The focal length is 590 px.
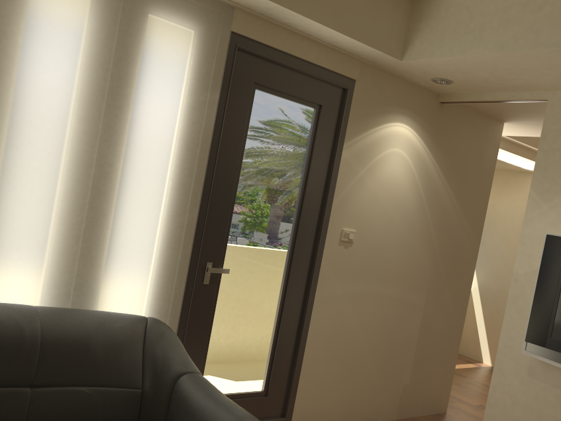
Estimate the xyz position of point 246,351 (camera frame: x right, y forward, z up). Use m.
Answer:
(-0.22, 3.77, -0.91)

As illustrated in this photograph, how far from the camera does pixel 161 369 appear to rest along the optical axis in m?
2.86

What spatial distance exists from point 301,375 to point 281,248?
910mm

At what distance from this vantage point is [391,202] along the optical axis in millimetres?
4325

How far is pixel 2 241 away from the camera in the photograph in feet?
9.03

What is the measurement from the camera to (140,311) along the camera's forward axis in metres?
3.21

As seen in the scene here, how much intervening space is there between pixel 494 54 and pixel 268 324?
2.14 m

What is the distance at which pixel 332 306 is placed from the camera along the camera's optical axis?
162 inches

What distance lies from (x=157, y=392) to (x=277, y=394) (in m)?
1.30

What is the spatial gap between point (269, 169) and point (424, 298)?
73.9 inches

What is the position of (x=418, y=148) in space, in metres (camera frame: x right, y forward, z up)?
(1.05, 4.44, 0.47)

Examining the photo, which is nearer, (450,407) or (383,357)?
(383,357)

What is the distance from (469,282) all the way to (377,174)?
1.56m

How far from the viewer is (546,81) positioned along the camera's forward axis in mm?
3572

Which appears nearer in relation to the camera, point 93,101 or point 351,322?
point 93,101

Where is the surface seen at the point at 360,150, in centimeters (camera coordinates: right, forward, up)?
(56, 407, 42)

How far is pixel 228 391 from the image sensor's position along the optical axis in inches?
147

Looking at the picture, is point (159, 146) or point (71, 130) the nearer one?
point (71, 130)

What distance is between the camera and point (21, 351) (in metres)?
2.46

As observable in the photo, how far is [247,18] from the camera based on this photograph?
3.38 meters

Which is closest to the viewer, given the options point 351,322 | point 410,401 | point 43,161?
point 43,161

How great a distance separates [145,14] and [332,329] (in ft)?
7.81

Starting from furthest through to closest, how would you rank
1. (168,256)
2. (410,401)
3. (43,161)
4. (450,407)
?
(450,407)
(410,401)
(168,256)
(43,161)
